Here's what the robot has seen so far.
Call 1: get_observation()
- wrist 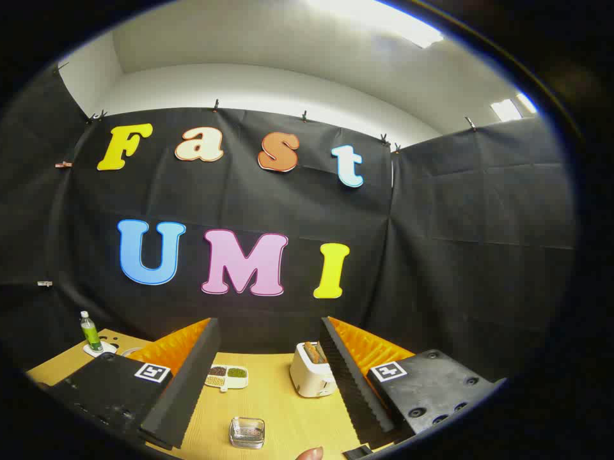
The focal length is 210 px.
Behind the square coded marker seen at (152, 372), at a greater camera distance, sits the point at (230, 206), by seven hundred sixty-five millimetres.
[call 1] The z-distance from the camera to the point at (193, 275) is seven hundred forty-five millimetres.
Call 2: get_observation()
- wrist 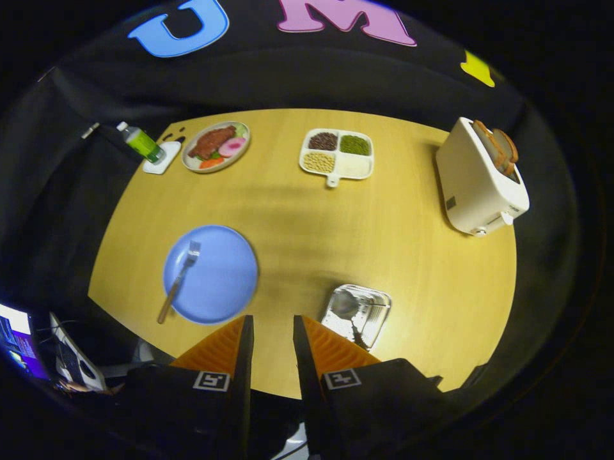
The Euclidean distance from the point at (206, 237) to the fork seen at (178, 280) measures one hundred nineteen millimetres.
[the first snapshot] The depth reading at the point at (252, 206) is eight hundred forty-one millimetres.
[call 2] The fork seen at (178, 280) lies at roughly three hundred fifty-six millimetres from the camera.
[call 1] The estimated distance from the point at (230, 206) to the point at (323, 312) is six hundred ninety-three millimetres.
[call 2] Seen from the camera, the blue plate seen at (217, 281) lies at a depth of three hundred sixty-two millimetres.
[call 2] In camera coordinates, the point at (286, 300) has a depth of three hundred forty-nine millimetres.
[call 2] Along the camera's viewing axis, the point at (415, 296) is three hundred nineteen millimetres out.
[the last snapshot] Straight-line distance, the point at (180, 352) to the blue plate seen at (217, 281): two hundred twenty-eight millimetres.
